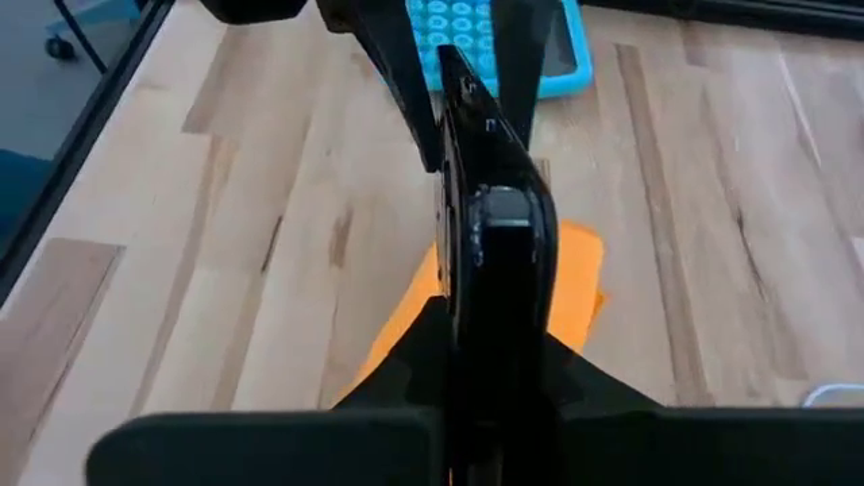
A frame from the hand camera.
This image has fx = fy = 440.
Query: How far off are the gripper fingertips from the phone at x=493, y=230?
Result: My estimate: 5.6 centimetres.
